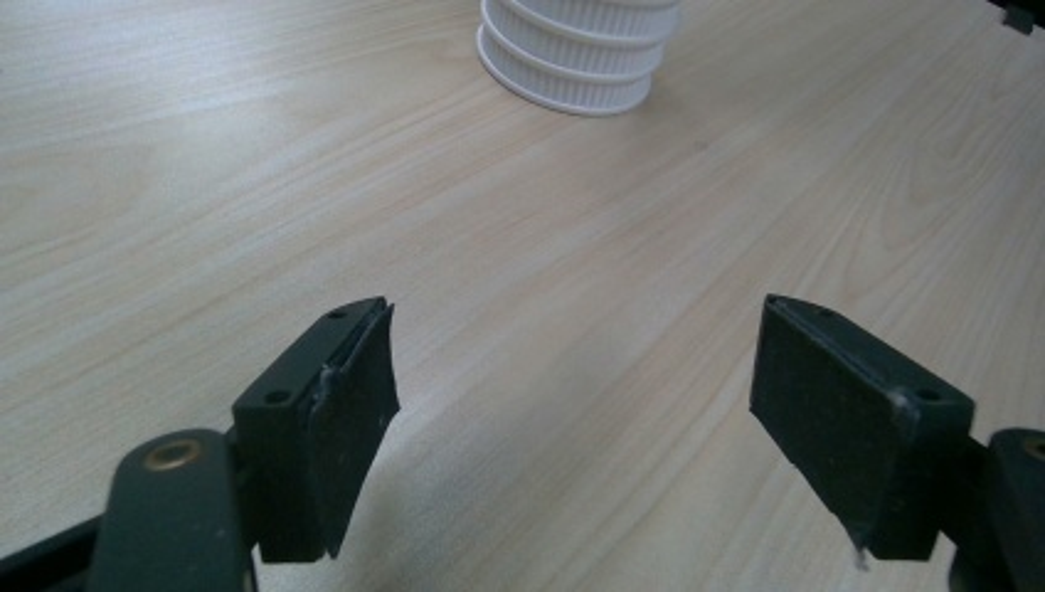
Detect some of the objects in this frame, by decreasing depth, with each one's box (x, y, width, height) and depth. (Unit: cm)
white ribbed plastic basket: [478, 25, 173, 91], 20.5 cm
white ribbed plastic basket: [483, 0, 180, 79], 19.4 cm

